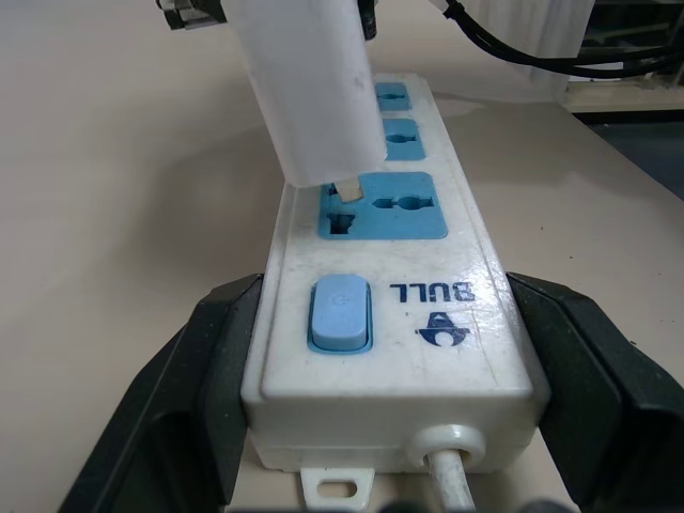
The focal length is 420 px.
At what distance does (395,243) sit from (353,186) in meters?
0.020

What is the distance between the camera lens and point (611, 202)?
0.173 m

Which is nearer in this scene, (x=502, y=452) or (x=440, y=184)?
(x=502, y=452)

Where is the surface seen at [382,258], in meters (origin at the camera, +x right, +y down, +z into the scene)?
(0.009, 0.000, 0.100)

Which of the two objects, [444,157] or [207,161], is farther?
[207,161]

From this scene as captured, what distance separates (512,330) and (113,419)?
7.2 cm

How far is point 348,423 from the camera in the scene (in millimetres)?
80

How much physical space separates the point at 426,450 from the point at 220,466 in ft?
0.126

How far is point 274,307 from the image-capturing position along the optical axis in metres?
0.091

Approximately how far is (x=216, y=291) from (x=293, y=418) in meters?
0.032

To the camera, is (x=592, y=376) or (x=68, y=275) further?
(x=68, y=275)

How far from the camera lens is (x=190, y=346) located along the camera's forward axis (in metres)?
0.071

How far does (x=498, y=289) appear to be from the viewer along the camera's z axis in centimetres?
9.2

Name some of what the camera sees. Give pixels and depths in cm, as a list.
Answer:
- blue rocker switch [339,312]: 8.4 cm

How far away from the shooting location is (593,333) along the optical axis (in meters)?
0.069

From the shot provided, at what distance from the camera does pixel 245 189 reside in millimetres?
175

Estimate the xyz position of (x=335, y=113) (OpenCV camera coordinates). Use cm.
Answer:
(-0.1, -2.6, 7.5)

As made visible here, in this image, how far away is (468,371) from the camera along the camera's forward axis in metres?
0.077
